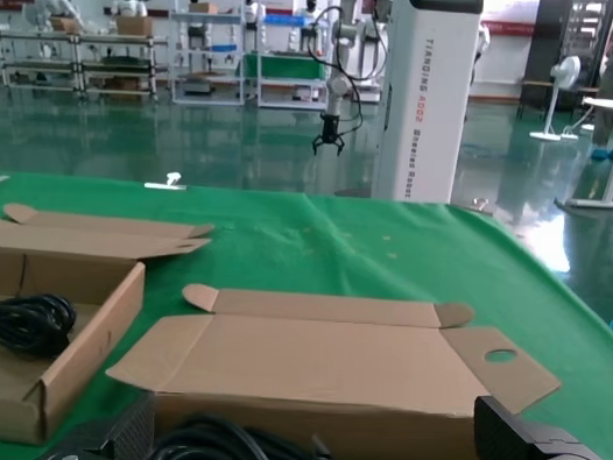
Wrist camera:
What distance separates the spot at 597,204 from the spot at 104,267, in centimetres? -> Roughly 311.8 cm in a straight line.
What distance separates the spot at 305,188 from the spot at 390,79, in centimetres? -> Roughly 137.8 cm in a straight line.
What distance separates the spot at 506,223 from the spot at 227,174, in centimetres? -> Roughly 176.6 cm in a straight line.
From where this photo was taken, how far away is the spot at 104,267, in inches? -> Close to 17.9 in.
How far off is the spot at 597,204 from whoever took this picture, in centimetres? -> 283.3 cm from the camera.
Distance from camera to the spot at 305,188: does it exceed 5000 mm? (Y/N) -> N
